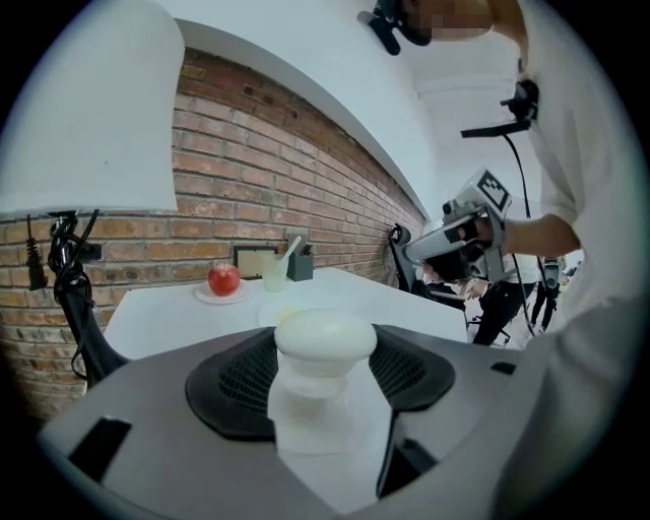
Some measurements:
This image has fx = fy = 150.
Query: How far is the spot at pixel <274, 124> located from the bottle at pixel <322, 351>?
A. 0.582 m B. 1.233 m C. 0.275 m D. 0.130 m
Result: A.
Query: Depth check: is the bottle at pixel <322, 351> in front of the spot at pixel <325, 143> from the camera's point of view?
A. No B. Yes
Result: B.
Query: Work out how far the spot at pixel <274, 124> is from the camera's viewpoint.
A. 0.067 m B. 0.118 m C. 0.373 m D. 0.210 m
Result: C.
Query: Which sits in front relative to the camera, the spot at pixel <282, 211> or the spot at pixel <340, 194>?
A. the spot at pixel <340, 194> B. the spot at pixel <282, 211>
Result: B.
